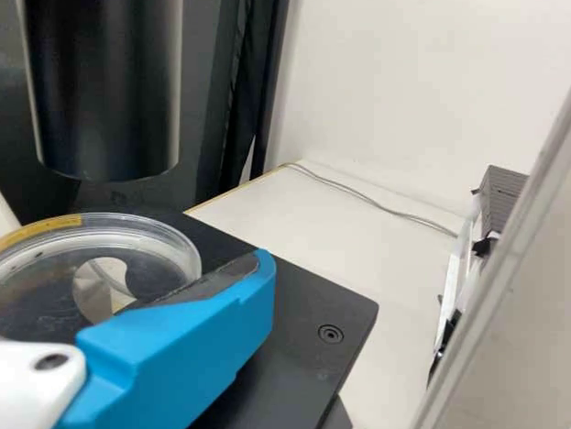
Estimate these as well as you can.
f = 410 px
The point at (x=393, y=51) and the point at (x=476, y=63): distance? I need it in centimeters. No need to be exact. 13 cm
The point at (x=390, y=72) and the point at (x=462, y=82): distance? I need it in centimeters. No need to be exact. 12 cm
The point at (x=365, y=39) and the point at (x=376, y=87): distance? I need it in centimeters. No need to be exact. 8 cm
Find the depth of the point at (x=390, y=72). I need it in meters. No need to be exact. 0.70 m
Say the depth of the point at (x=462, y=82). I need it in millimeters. 649 mm
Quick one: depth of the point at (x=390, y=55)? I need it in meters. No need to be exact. 0.69 m
